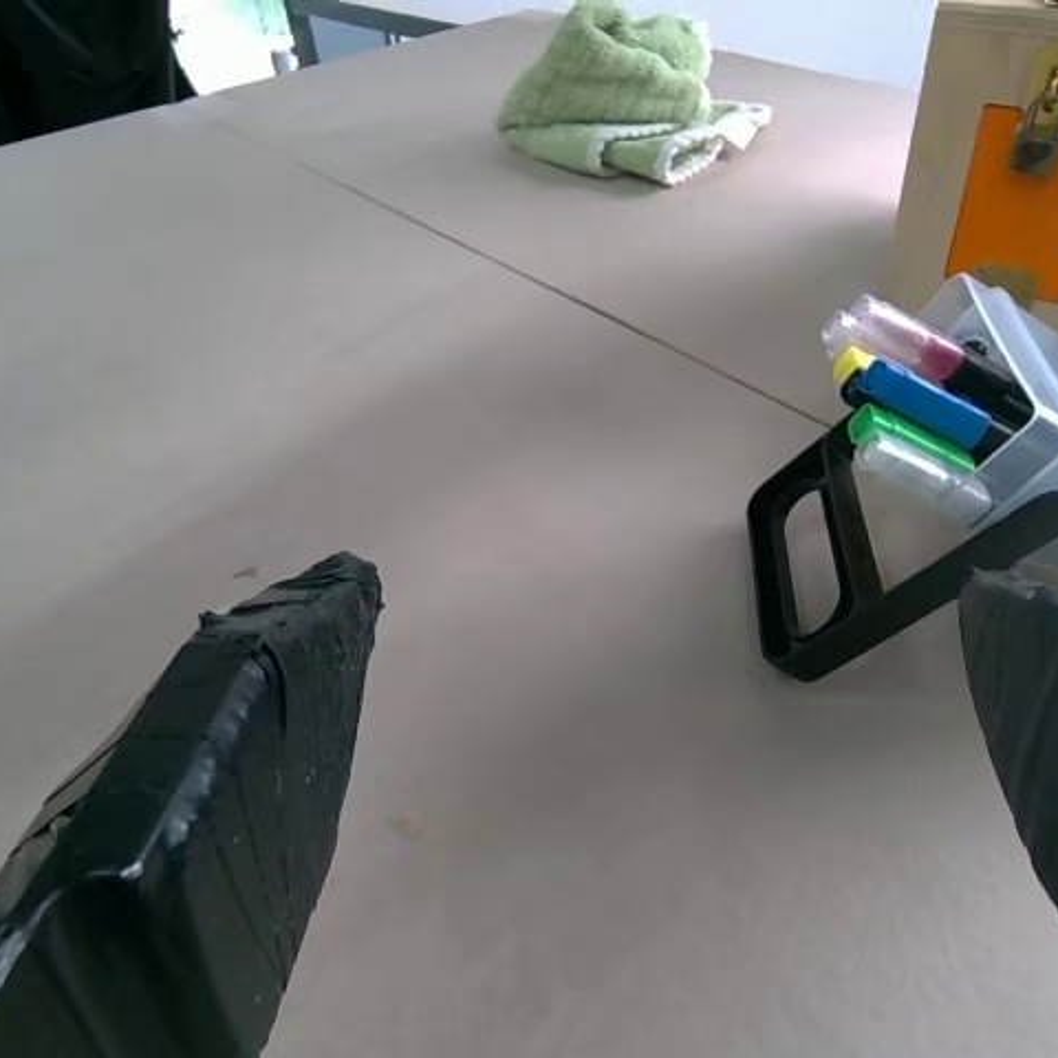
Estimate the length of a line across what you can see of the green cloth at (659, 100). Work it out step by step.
True span ≈ 16.2 cm
Edges: (523, 74), (767, 121)
Span in pixels = √((767 - 523)² + (121 - 74)²) = 248 px
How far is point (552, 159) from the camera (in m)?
0.541
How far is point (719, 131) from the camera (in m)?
0.527
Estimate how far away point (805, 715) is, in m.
0.250
